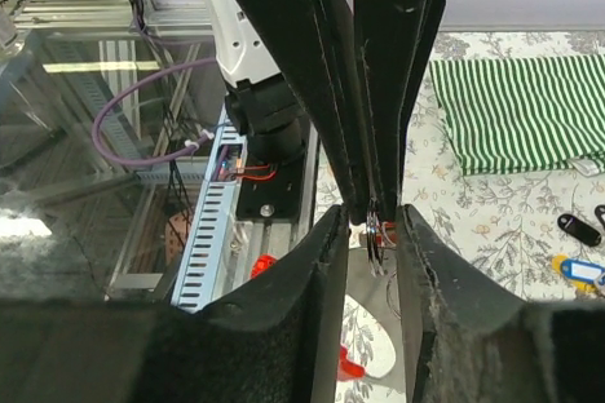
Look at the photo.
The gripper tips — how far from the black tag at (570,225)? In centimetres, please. It's 44.8cm.
